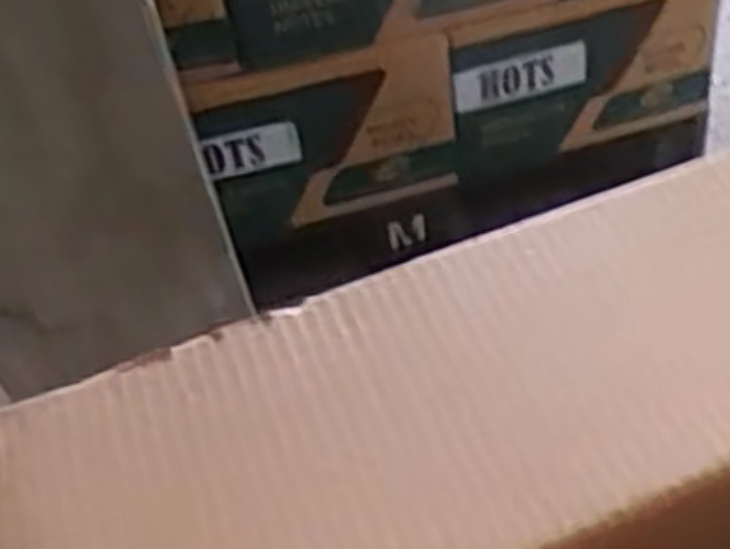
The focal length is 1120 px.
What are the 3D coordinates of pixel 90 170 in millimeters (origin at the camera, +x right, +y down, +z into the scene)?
(-272, -107, 1186)

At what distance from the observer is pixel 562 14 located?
1599 millimetres

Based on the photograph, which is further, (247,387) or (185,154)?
(185,154)

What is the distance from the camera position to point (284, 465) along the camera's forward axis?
1.637 ft

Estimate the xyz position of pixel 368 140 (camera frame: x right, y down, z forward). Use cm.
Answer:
(0.6, -19.6, 165.5)

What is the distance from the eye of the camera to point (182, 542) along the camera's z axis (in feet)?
1.581

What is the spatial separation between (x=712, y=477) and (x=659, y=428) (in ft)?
0.098

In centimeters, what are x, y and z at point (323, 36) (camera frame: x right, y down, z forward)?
(-5.4, -31.7, 150.1)

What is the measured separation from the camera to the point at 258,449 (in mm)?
505

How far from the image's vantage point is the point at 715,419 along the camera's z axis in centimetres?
46.5

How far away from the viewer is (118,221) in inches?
48.69

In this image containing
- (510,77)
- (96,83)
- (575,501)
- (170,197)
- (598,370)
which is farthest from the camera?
(510,77)

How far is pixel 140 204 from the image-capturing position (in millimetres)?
1230

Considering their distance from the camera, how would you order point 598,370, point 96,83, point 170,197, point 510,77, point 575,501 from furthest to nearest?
1. point 510,77
2. point 170,197
3. point 96,83
4. point 598,370
5. point 575,501

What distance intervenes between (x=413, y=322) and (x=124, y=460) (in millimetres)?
137

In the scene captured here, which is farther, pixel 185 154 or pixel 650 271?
pixel 185 154

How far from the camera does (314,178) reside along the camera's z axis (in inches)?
65.99

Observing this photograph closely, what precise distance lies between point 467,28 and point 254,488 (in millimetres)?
1168

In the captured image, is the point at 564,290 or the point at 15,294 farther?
the point at 15,294

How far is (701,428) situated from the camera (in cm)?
46.3

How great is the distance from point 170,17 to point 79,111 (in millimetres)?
354

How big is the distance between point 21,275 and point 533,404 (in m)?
0.869

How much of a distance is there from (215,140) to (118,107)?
1.444ft
